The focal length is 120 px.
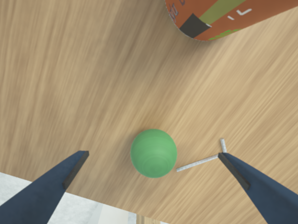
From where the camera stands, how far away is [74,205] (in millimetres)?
1300

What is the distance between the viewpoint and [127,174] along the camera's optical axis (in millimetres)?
149

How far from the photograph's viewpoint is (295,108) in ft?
0.435

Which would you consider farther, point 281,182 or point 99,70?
point 281,182

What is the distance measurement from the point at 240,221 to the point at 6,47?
358 mm

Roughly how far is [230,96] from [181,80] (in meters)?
0.054

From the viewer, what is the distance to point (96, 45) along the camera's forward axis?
0.336 ft

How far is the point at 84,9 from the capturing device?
0.094m

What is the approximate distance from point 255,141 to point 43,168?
24.9 cm

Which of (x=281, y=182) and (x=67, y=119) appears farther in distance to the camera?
(x=281, y=182)

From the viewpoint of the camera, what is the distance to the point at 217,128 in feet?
0.443

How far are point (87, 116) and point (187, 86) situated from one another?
103mm

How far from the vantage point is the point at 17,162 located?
13.5cm

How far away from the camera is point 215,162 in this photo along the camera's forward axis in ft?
0.493

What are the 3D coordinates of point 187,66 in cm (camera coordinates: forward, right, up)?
(11.2, 3.5, 4.2)

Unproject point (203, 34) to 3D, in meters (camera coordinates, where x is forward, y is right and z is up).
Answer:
(0.088, 0.039, 0.056)

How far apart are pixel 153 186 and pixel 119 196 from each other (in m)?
0.048

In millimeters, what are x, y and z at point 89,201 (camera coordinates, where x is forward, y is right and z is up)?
(1294, -637, -965)

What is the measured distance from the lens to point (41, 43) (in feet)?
0.327

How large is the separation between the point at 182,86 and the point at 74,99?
10.5 cm

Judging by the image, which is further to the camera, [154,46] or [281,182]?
[281,182]
